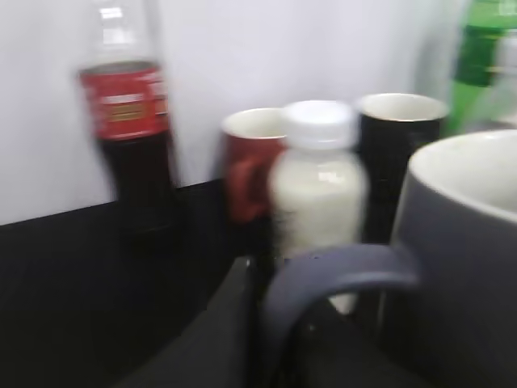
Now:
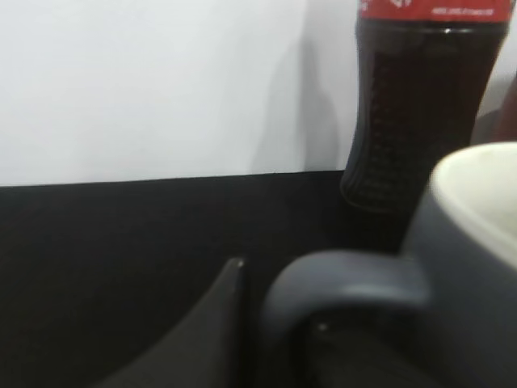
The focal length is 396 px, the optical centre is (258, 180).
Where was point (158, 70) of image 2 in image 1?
out of view
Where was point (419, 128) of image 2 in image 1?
[130, 183]
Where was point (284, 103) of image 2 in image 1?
[80, 157]
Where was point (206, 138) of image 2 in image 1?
[25, 189]
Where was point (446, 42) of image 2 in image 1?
[122, 144]
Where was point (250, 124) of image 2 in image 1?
[57, 175]
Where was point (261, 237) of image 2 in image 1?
[63, 254]
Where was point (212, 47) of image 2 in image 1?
[14, 130]
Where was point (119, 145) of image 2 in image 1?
out of view
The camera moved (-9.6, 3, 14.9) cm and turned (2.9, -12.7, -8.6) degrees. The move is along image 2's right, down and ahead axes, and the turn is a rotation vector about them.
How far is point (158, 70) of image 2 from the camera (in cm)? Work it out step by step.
In image 1: out of view, so can't triangulate
Estimated depth ≈ 24.0 cm
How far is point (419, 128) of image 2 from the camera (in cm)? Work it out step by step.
In image 1: (130, 183)
Lens distortion: small
Without the rotation = (130, 183) rotated by (-2.9, 12.7, 8.6) degrees = (221, 191)
Parallax in x = 221 - 419 = -198 px
Pixels from centre = 221 - 258 = -37 px
Depth = (focal length * move right - pixels from centre * move ahead) / parallax = (396 * (-9.6) - (-37) * 14.9) / (-198) = (-3801.6 - (-551.3)) / (-198) = -3250.3 / (-198) = 16.4 cm
